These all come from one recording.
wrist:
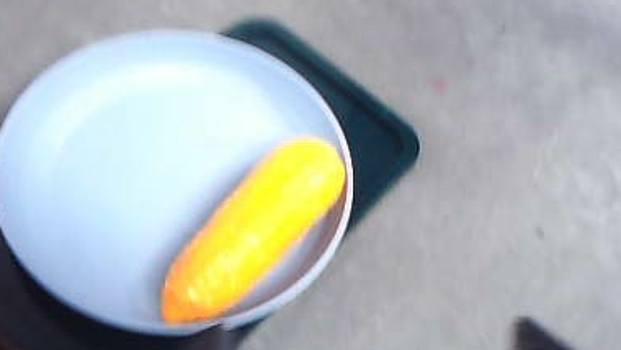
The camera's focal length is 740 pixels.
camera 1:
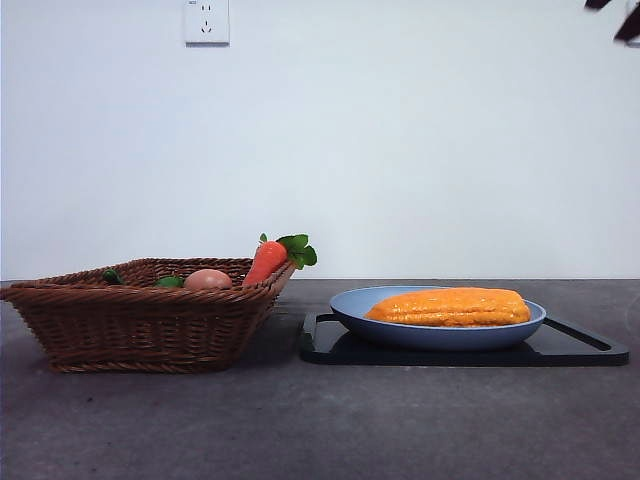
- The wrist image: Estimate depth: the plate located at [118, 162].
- 45.7 centimetres
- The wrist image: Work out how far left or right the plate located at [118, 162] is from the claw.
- left 15.8 centimetres
